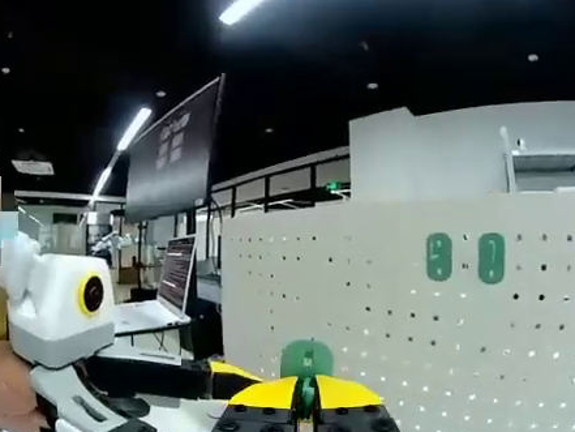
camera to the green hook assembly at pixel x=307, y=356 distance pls Close to 12 centimetres.
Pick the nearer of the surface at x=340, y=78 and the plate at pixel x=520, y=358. The closer one is the plate at pixel x=520, y=358.
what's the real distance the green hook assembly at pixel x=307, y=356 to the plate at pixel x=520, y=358 Best guess: 21 centimetres.
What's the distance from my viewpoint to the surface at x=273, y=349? Around 37 centimetres.
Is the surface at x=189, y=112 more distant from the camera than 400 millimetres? yes
